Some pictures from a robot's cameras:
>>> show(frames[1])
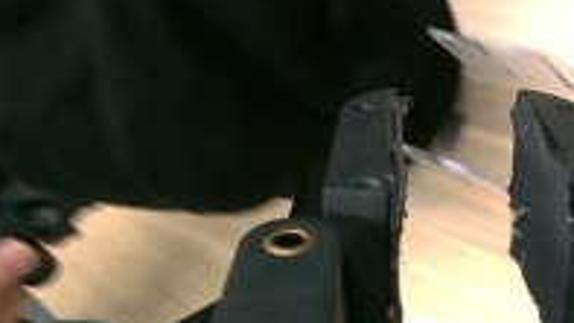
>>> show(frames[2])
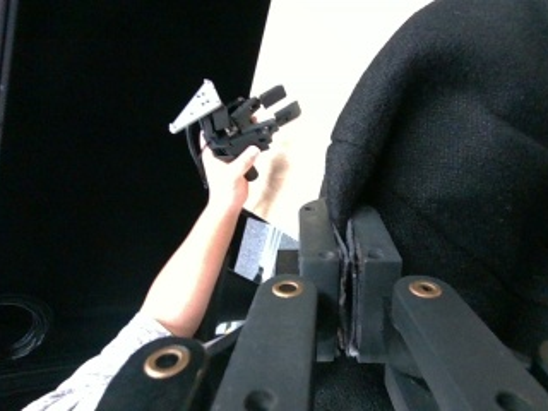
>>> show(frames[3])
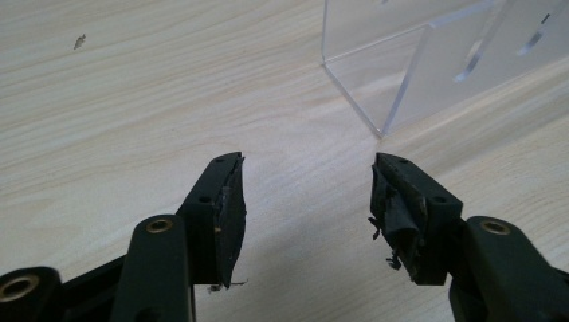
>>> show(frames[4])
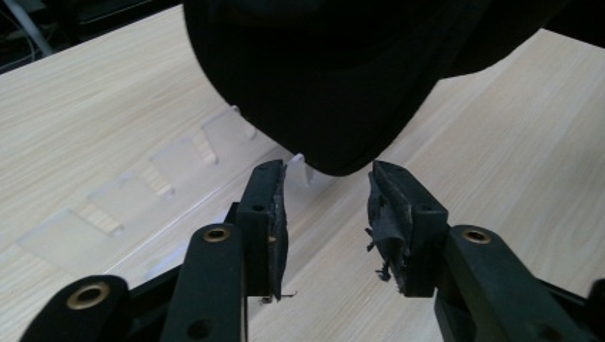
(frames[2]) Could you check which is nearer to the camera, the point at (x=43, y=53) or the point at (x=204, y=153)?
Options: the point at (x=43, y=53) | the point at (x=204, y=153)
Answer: the point at (x=204, y=153)
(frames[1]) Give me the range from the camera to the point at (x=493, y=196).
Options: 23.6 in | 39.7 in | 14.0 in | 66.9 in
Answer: 14.0 in
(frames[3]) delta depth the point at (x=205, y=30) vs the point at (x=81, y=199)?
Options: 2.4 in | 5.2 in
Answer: 2.4 in
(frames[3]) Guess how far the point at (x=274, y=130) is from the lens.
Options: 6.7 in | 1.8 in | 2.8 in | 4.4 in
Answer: 6.7 in
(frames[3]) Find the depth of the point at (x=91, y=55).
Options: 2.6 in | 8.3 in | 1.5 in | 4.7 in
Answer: 8.3 in
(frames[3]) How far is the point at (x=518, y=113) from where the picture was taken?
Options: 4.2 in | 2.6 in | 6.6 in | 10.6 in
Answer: 6.6 in
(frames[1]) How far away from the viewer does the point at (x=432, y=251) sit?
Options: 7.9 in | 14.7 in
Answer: 14.7 in
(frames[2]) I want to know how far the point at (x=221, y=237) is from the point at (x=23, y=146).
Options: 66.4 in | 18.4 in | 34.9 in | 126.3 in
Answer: 34.9 in
